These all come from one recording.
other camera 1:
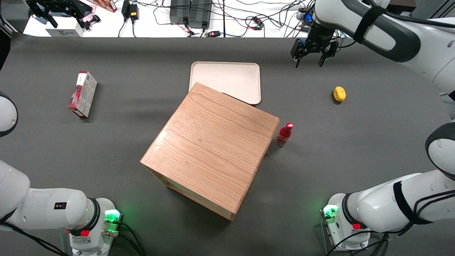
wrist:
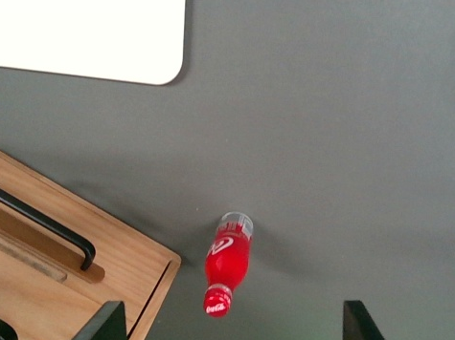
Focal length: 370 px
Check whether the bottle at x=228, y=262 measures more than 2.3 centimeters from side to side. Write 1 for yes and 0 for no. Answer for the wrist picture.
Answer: 1
